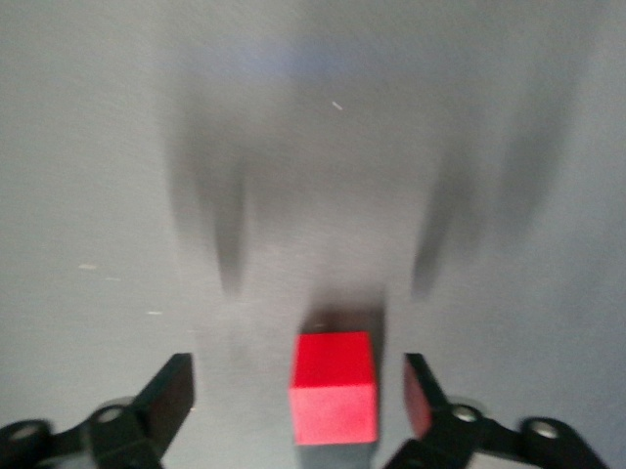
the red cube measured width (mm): 35
